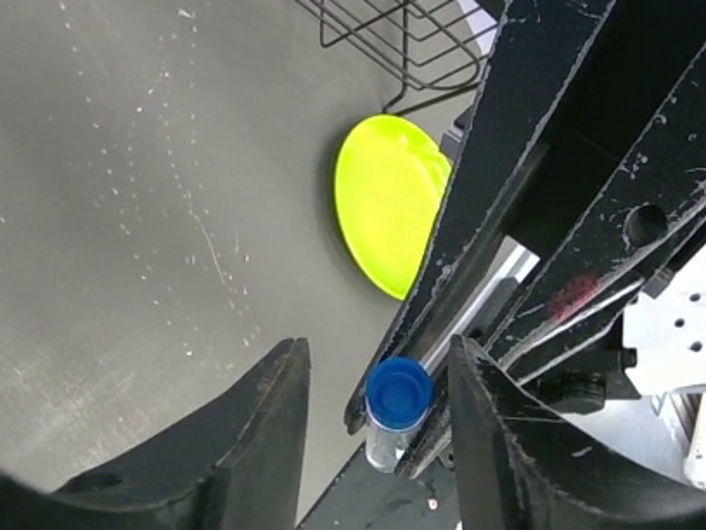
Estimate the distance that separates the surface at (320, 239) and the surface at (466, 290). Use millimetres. around 331 millimetres
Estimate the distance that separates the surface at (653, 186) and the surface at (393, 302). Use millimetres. around 405 millimetres
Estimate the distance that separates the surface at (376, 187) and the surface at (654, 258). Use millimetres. around 379 millimetres
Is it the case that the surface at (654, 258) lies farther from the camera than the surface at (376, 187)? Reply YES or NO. NO
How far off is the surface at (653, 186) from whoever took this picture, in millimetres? around 133 millimetres
